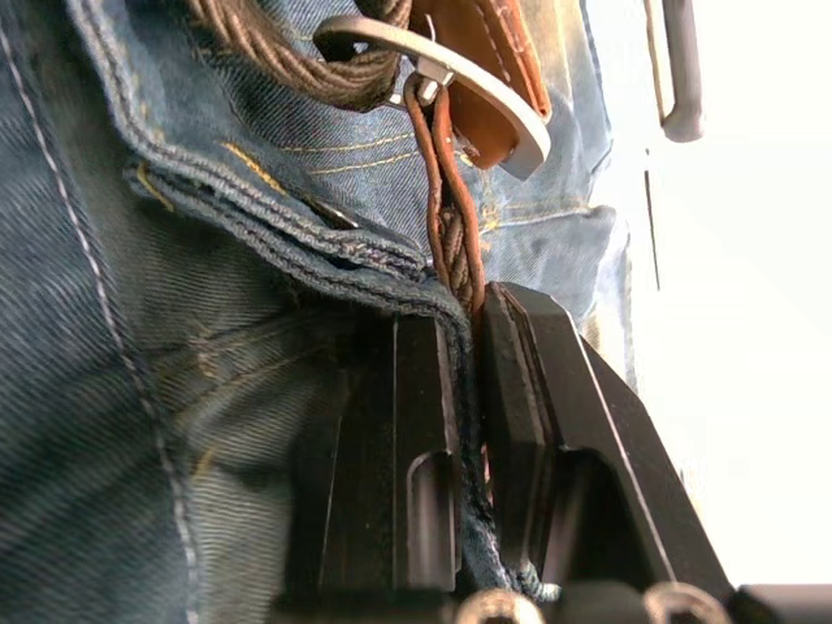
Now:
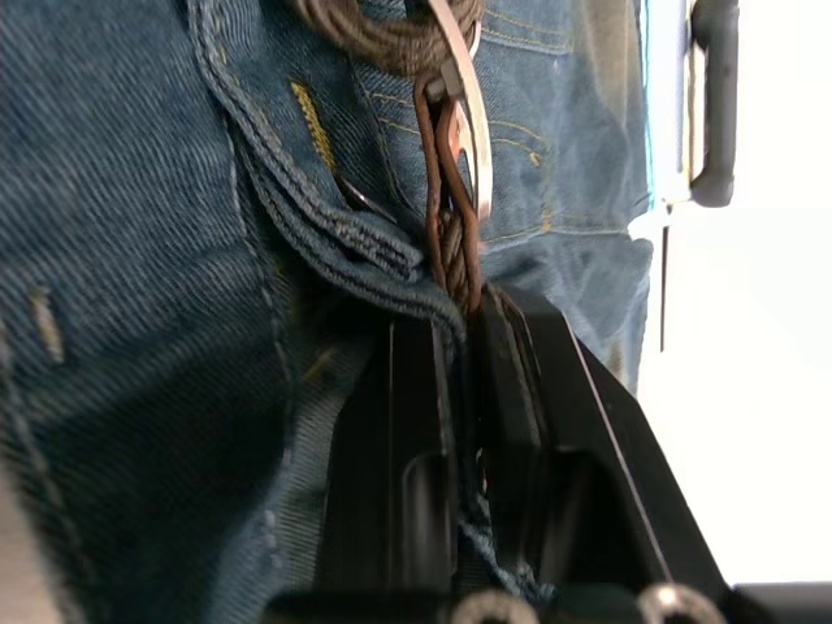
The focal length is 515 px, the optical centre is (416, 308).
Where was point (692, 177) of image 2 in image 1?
[662, 115]
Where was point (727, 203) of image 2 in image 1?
[701, 136]
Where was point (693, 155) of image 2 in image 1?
[660, 92]
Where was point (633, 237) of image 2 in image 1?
[594, 207]
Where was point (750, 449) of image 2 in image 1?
[759, 376]
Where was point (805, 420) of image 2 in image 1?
[809, 340]
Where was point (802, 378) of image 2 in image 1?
[802, 300]
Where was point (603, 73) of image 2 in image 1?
[543, 46]
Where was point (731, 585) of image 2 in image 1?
on the gripper
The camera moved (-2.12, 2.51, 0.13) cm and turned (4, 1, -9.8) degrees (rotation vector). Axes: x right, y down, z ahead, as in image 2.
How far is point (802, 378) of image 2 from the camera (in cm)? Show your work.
In image 1: (802, 300)
Lens distortion: small
With the camera's turn undone = (802, 300) rotated by (-4, -1, 9.8) degrees = (783, 400)
Disparity in y = 400 − 378 = 22 px
Pixels from centre = 400 − 308 = 92 px
Depth = (focal length × move down − pixels from centre × move ahead) ÷ disparity = (515 × 2.51 − 92 × 0.13) ÷ 22 = (1292.65 − 11.96) ÷ 22 = 1280.69 ÷ 22 = 58.2 cm
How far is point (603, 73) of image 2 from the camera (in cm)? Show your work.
In image 1: (543, 46)
Lens distortion: small
With the camera's turn undone = (543, 46) rotated by (-4, -1, 9.8) degrees = (568, 114)
Disparity in y = 114 − 73 = 41 px
Pixels from centre = 114 − 308 = -194 px
Depth = (focal length × move down − pixels from centre × move ahead) ÷ disparity = (515 × 2.51 − (-194) × 0.13) ÷ 41 = (1292.65 − (-25.22)) ÷ 41 = 1317.87 ÷ 41 = 32.1 cm
